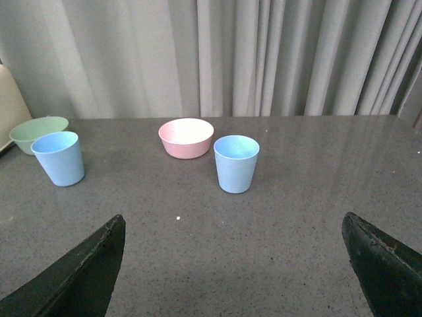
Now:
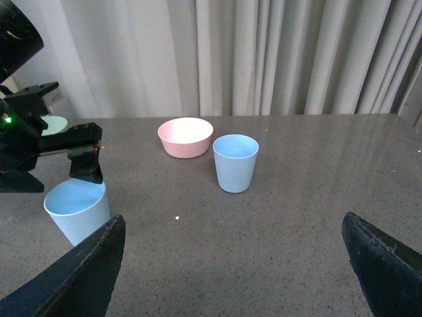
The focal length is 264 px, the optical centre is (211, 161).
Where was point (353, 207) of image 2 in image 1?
[353, 208]
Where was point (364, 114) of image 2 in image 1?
[364, 115]
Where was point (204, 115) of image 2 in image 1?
[205, 116]
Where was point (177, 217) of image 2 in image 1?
[178, 217]
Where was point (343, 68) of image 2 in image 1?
[343, 69]
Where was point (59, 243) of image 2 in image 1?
[60, 243]
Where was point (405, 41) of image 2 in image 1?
[404, 42]
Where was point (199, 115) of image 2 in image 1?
[199, 116]
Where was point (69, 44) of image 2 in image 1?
[70, 45]
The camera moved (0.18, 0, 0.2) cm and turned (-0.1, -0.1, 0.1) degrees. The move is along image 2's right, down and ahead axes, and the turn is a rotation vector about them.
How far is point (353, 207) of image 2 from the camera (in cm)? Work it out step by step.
In image 1: (353, 208)
Lens distortion: small
With the camera's turn undone = (353, 208) rotated by (0.1, 0.1, -0.1) degrees = (354, 207)
Disparity in x = 354 - 353 = 1 px, too small to triangulate
Estimated depth ≈ 43.5 cm
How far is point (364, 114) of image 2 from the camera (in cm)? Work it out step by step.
In image 1: (364, 115)
Lens distortion: small
With the camera's turn undone = (364, 115) rotated by (0.1, 0.1, -0.1) degrees = (365, 114)
Disparity in x = 365 - 364 = 1 px, too small to triangulate
Estimated depth ≈ 75.2 cm
